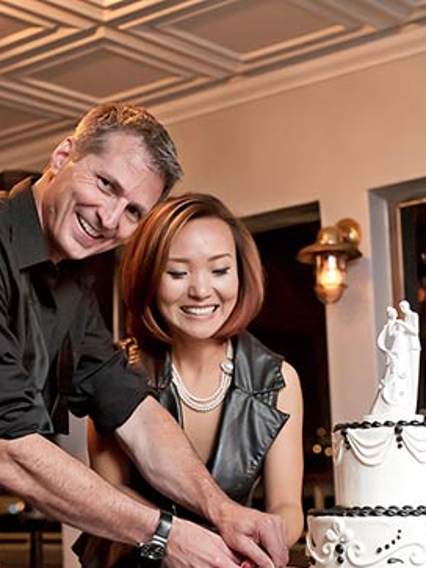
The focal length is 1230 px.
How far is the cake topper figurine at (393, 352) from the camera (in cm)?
168.6
